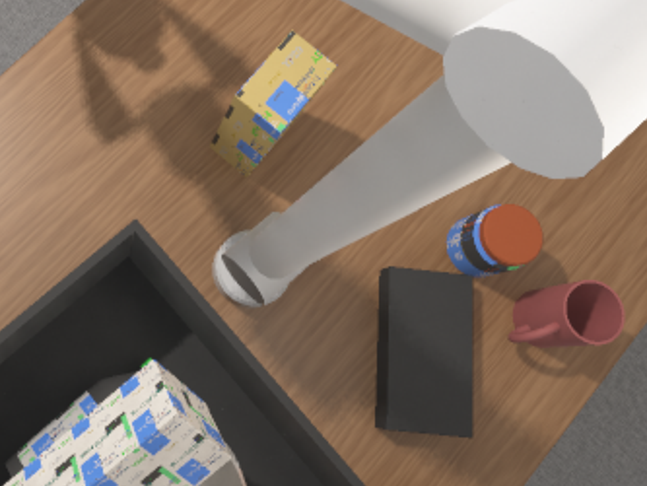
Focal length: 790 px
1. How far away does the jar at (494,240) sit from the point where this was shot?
91.0 cm from the camera.
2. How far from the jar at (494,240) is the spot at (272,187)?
Best guess: 25.2 cm.
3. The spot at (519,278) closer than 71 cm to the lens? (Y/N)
N
